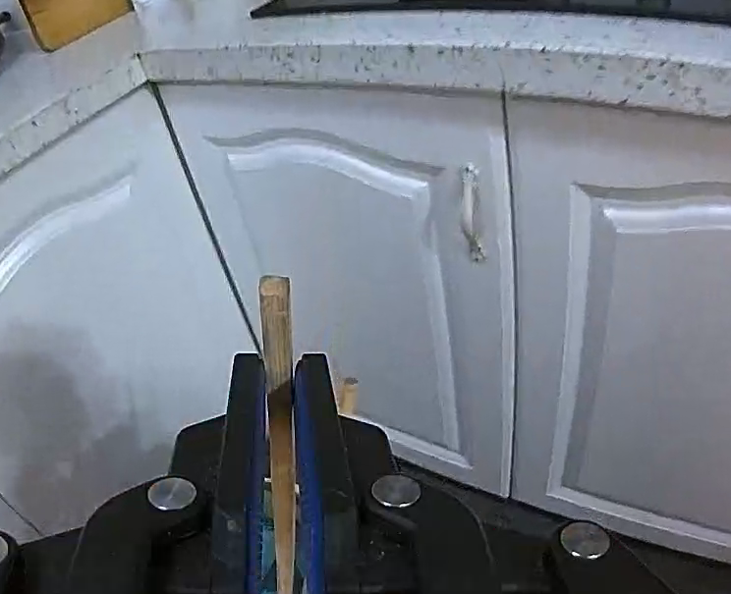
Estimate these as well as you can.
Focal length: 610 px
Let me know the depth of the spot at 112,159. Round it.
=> Depth: 0.67 metres.
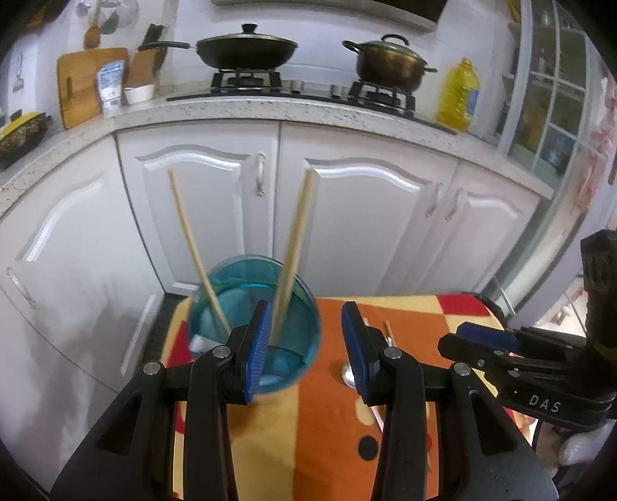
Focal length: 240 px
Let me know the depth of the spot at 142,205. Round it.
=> Depth: 0.58 metres.
